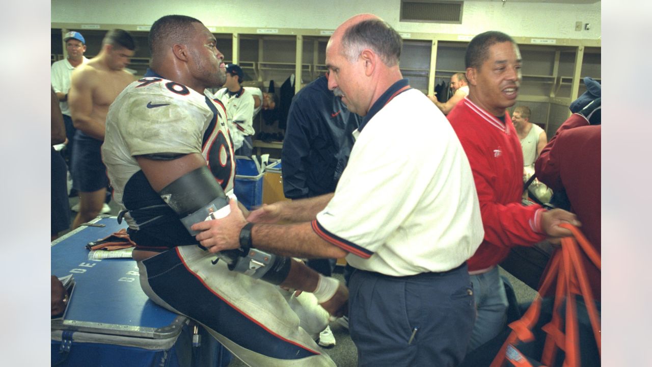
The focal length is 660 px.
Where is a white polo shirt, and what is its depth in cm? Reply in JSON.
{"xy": [404, 192], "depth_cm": 179.0}
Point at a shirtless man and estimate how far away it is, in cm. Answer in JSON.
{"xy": [93, 118], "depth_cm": 385.4}
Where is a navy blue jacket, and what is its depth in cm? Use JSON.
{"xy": [316, 141], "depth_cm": 318.5}
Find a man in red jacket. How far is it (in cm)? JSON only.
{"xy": [497, 175], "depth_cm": 222.8}
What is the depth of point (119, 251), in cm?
273.1
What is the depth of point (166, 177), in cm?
204.0
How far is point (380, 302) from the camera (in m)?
1.911
